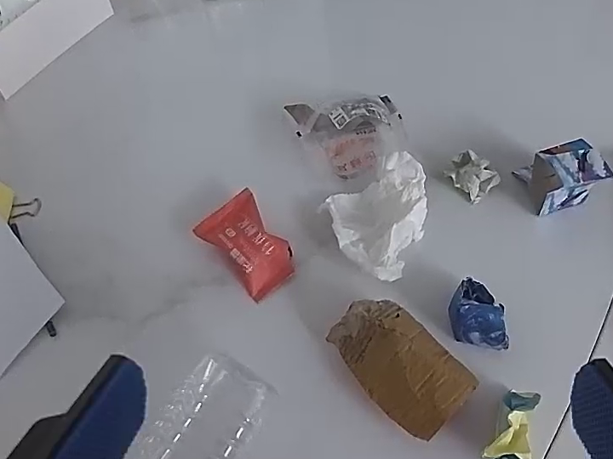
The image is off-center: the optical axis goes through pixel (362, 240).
Operator: Determine the 3D coordinates of the white tissue in the camera frame, defined as x right, y down, z forward, and express them in cm.
Robot: (1.9, -0.1, 41.4)
Operator: Suppose the camera sits at the origin with axes x right, y down, z forward. Where, in cm, is the blue wad?
Robot: (7.9, 5.7, 34.4)
Operator: how far is the orange wrapper from the camera along each axis (x right, y down, z forward)? give three numbers in cm.
Robot: (-8.3, 1.5, 39.0)
Operator: What is the position of the brown packet in cm, measured from the camera along the axes x right, y down, z forward?
Robot: (2.6, 9.7, 31.7)
